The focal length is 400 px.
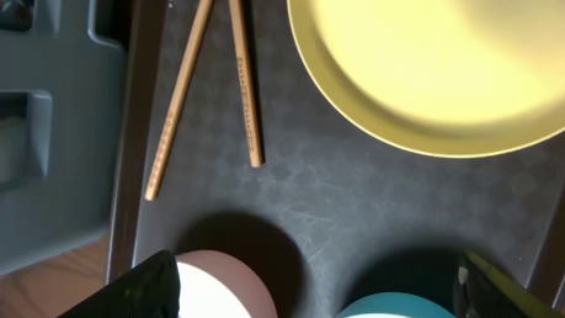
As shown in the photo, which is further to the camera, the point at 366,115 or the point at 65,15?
the point at 65,15

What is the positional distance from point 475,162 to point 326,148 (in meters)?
0.09

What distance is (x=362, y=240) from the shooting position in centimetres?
25.7

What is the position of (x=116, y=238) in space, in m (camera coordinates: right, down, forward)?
(-0.133, 0.064, 0.335)

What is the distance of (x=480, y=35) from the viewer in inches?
8.16

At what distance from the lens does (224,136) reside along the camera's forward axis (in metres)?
0.28

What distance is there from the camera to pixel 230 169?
285mm

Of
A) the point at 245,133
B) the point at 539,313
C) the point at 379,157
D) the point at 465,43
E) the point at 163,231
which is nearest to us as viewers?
the point at 539,313

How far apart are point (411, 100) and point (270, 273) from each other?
155 mm

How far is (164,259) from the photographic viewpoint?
3.57 inches

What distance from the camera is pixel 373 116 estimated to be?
0.23 m

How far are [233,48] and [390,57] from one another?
105 millimetres

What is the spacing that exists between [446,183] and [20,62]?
0.851ft

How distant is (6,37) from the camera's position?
229 millimetres

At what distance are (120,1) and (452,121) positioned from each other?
9.70 inches

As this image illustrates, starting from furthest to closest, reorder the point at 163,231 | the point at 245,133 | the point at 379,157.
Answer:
the point at 163,231 > the point at 245,133 > the point at 379,157

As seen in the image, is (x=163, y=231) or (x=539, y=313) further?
(x=163, y=231)

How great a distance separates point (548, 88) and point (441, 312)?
5.48 inches

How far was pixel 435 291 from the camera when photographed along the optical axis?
0.24 metres

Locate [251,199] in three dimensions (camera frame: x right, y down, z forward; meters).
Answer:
(-0.021, 0.028, 0.283)

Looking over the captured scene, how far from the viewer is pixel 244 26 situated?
0.26 meters

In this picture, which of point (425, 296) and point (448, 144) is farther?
point (425, 296)

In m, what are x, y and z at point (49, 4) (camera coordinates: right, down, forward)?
(-0.142, -0.095, 0.250)
